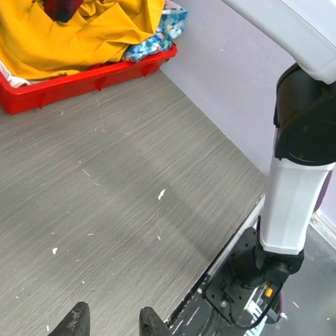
the point at x=29, y=89 distance from viewpoint:
0.39 m
the point at x=74, y=58 distance from lens:
0.44 m
distance camera to the point at x=231, y=185:
0.57 m
the point at x=269, y=96 or the point at x=293, y=46 in front:
The point at x=293, y=46
the point at x=208, y=189 distance from viewpoint:
0.54 m
the point at x=291, y=102 depth estimate:
0.28 m
